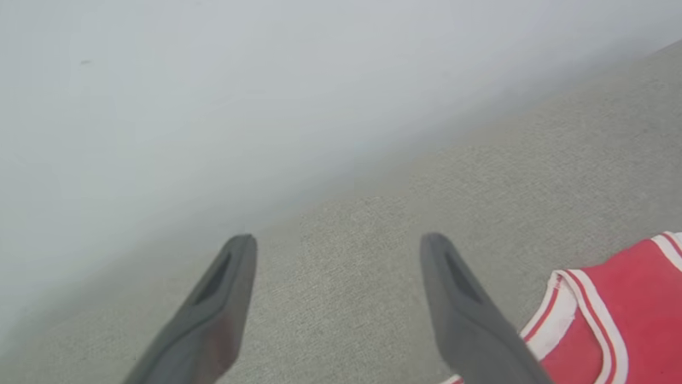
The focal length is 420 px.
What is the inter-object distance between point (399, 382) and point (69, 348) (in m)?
0.293

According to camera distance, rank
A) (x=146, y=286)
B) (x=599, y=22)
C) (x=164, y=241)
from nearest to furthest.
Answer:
(x=146, y=286)
(x=164, y=241)
(x=599, y=22)

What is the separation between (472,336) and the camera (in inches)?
3.02

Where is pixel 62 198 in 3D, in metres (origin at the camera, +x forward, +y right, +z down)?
(0.452, -0.301, 0.007)

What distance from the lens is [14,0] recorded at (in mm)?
337

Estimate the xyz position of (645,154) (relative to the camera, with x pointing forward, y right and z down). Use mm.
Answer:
(390, 292, -36)

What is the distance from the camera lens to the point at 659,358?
0.808 feet

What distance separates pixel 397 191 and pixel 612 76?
12.52 inches

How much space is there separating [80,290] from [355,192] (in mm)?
389

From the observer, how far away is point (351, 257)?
37.0 centimetres

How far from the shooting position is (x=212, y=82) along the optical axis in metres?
0.443

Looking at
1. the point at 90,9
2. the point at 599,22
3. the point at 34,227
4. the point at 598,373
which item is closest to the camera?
the point at 598,373

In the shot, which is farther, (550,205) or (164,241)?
(164,241)

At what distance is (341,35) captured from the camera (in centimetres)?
46.9

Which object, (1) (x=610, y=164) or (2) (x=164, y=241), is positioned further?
(2) (x=164, y=241)

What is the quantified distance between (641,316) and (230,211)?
456 millimetres

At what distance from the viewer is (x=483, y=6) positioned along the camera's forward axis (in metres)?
0.522

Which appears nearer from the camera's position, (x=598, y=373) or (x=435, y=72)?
(x=598, y=373)

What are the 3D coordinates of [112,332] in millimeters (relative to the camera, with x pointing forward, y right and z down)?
(365, -204, 125)

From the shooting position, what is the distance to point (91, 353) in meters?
0.351

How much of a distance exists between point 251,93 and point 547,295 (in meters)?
0.354

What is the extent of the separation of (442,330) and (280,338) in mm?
263

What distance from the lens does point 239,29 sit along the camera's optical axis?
423mm
